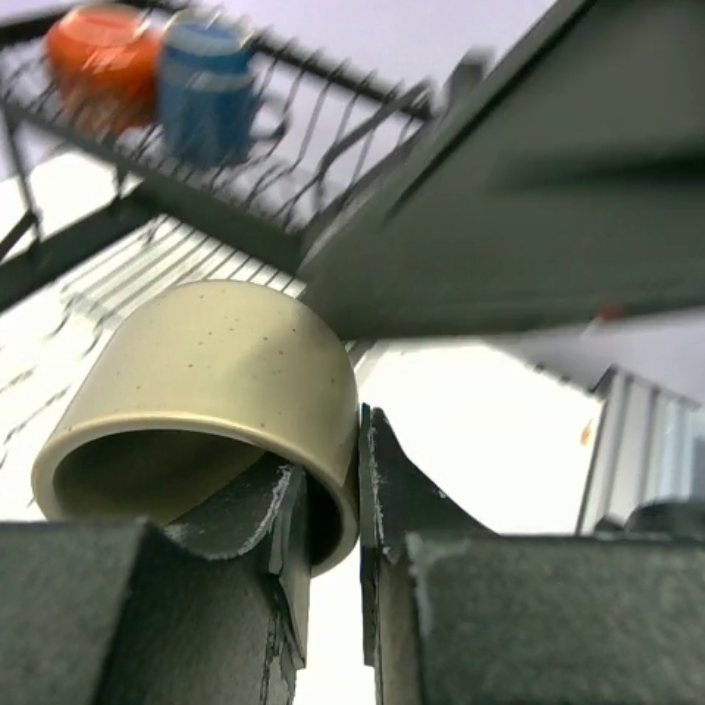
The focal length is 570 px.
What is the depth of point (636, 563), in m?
0.032
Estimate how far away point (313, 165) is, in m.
0.641
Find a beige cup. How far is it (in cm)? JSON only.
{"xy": [223, 373], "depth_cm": 9.9}
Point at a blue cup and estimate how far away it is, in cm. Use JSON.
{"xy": [210, 103], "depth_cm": 35.0}
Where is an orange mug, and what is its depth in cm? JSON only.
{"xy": [103, 47], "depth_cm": 36.1}
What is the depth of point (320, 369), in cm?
11.5
